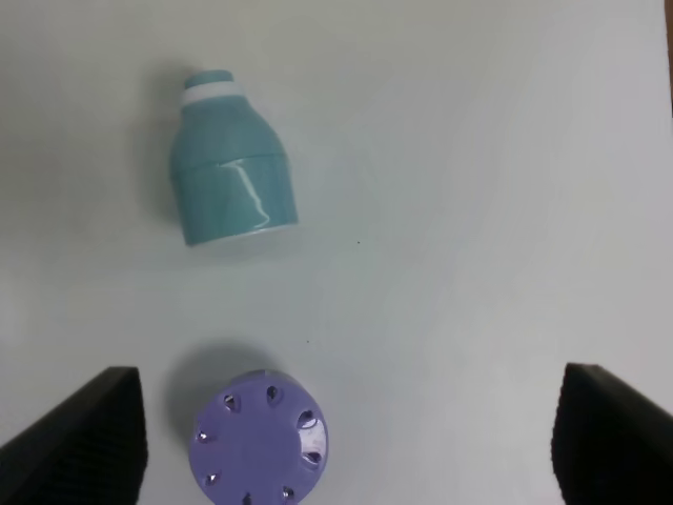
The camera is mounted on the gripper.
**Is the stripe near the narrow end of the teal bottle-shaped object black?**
No, the stripe near its narrow end is white.

**Estimate depth: point (213, 391). Roughly is fine.**
397 mm.

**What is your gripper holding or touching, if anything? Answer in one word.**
Nothing

**Point (211, 378) — depth? Roughly is fine.**
397 mm.

**Along the viewing direction, how far away is the container at (260, 443)? Roughly is fine.**
348 mm.

**Compute the depth of point (399, 198) in camera coordinates. Roughly is fine.**
406 mm.

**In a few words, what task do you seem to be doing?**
Probably picking up a tabletop object

